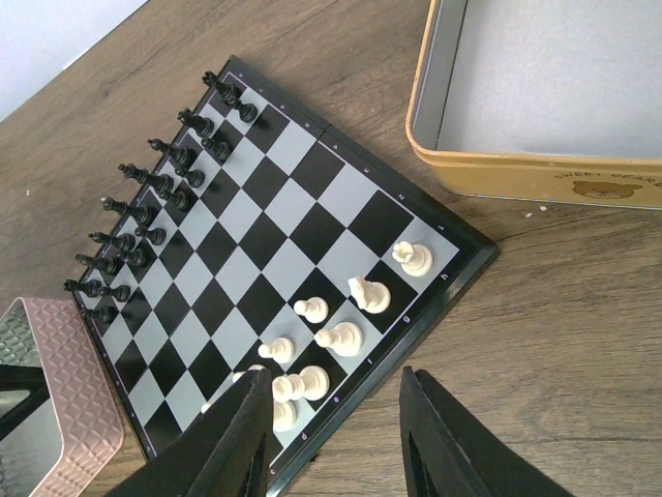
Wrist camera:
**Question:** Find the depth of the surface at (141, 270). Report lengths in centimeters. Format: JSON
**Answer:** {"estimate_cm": 35.1}

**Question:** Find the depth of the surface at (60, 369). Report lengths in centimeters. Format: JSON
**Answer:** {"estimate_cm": 34.3}

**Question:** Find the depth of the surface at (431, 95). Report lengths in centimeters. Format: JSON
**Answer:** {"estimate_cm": 23.0}

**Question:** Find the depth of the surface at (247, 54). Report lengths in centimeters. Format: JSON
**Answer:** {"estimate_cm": 36.7}

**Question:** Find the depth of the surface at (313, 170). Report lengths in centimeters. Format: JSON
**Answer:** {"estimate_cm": 28.0}

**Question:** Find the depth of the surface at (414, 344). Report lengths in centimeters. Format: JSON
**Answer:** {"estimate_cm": 22.4}

